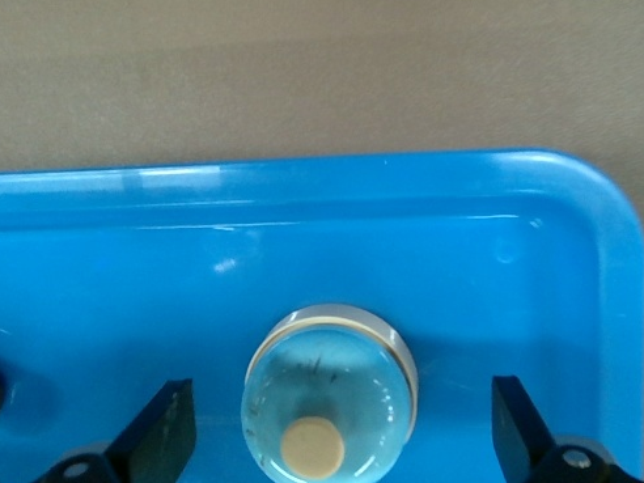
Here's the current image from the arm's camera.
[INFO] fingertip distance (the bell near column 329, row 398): 0.6 centimeters
